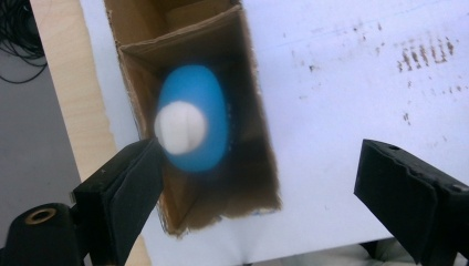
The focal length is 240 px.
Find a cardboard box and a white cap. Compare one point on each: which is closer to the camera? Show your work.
Cardboard box: at (173, 33), depth ≈ 17.4 cm
White cap: at (179, 121), depth ≈ 14.2 cm
Depths: 14.2 < 17.4
Answer: white cap
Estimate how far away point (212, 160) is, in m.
0.180
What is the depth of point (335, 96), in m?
0.328
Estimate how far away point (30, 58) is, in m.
1.075
